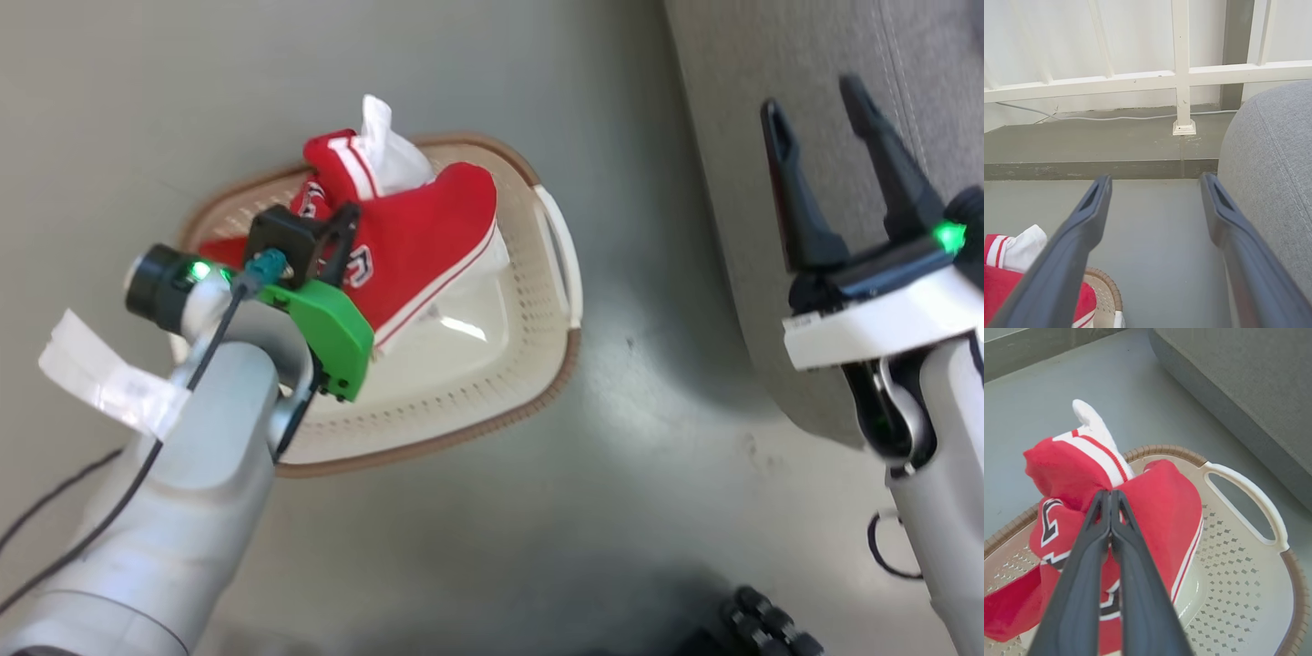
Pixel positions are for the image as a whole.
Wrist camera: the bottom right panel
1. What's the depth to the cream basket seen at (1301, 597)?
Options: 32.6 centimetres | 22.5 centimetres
22.5 centimetres
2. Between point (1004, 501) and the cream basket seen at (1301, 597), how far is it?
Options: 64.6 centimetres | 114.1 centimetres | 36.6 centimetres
36.6 centimetres
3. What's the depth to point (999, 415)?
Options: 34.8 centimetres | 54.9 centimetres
34.8 centimetres
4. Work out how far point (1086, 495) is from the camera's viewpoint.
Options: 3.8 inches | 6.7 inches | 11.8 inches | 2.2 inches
3.8 inches
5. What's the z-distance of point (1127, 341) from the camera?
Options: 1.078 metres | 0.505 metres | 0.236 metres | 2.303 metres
0.505 metres
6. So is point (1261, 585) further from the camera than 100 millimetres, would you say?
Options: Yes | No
Yes
